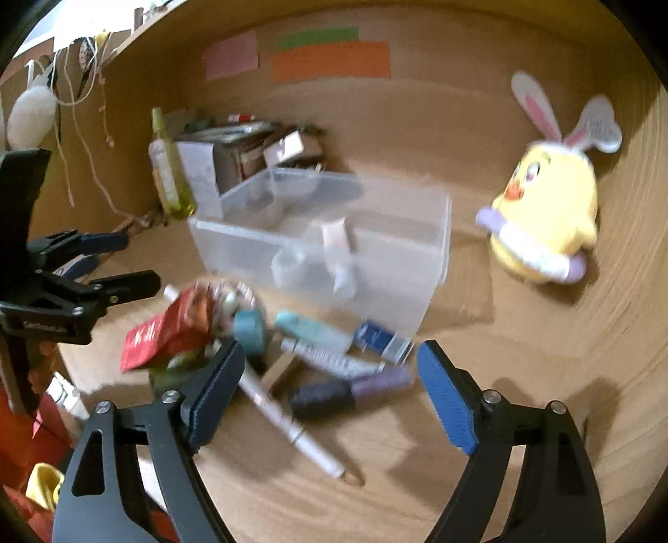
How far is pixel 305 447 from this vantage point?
14.1 cm

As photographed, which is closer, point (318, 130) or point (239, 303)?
point (239, 303)

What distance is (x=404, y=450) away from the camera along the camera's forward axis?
149 millimetres

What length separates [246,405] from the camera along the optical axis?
0.589 feet

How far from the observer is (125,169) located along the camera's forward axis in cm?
36.9

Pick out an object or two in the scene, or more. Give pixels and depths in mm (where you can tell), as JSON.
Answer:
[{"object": "purple bottle", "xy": [355, 391], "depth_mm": 163}, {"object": "white pen", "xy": [292, 430], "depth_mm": 147}, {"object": "red packet", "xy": [159, 334], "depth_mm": 196}, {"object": "teal tube", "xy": [309, 326], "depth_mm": 221}, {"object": "clear plastic bin", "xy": [434, 251]}]

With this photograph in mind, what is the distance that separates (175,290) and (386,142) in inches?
14.54

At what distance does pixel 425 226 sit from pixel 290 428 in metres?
0.276

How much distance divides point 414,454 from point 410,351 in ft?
0.297

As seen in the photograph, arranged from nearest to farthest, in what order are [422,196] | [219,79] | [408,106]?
[422,196], [408,106], [219,79]

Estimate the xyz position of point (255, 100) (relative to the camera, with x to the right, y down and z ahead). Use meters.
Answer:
(-0.142, -0.338, 0.396)

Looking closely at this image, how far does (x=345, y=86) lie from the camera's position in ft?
1.073

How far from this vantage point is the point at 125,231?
1.340 ft

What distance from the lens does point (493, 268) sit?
0.946ft

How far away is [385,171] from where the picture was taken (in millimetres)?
398

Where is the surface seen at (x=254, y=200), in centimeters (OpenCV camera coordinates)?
(-10.4, -10.8, 33.9)

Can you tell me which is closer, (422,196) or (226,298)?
(226,298)

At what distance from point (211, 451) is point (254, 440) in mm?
37
